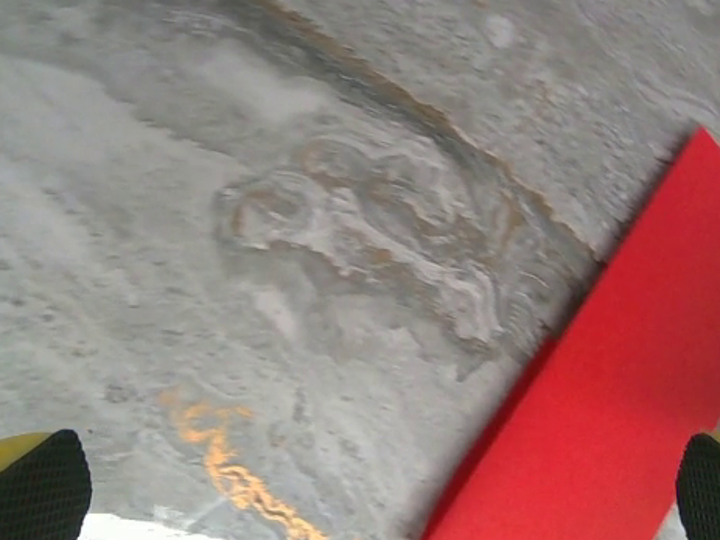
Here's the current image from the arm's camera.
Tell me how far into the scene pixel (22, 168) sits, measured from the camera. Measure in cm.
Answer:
Around 15.6 cm.
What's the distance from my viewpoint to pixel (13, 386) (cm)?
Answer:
Around 16.2 cm.
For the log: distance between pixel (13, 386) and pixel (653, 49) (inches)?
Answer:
Around 9.3 in.
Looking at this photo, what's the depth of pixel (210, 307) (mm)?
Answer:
Around 176 mm.
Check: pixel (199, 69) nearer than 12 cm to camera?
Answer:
No.
